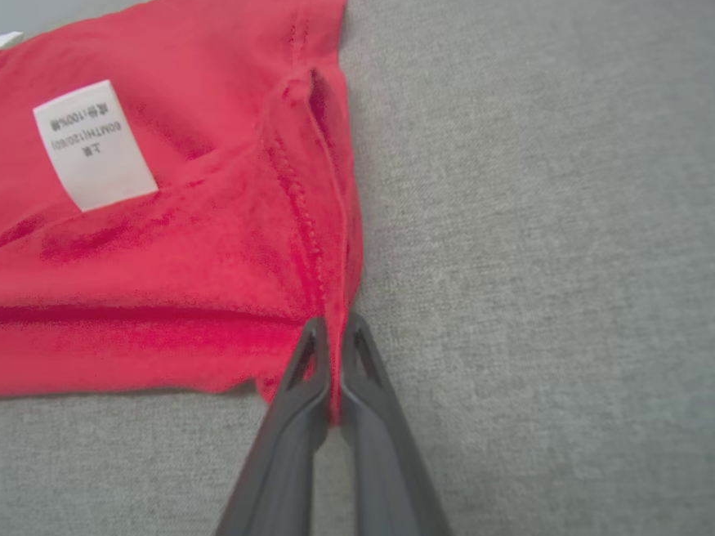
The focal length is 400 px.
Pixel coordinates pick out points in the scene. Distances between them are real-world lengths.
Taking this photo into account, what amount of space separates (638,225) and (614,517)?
0.067 meters

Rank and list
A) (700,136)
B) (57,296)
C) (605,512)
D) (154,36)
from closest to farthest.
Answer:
(605,512) → (700,136) → (57,296) → (154,36)

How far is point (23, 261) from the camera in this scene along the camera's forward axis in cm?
14.7

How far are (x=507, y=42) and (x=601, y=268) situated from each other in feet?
0.287

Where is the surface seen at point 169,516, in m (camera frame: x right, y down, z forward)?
(-0.053, 0.070, 0.104)

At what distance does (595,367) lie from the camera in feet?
0.311

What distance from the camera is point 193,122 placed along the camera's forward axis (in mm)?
157

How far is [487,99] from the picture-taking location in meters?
0.132

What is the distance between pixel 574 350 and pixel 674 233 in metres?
0.037

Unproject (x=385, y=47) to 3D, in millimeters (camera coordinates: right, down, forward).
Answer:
(10, -84, 159)

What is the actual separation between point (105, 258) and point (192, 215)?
3.7 centimetres

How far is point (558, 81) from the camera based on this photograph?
0.129 metres

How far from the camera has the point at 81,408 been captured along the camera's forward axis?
0.408 feet

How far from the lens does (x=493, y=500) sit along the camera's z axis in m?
0.090

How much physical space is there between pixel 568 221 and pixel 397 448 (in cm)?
7.6

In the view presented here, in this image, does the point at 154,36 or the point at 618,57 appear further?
the point at 154,36

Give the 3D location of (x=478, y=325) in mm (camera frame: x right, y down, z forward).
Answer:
(30, 15, 104)

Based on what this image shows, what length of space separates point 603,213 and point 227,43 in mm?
157

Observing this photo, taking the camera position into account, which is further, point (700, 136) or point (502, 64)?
point (502, 64)

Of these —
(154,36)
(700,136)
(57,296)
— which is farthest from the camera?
(154,36)

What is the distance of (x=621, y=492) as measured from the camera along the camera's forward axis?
0.278ft

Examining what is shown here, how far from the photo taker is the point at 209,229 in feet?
0.441

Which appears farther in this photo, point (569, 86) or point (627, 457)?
point (569, 86)
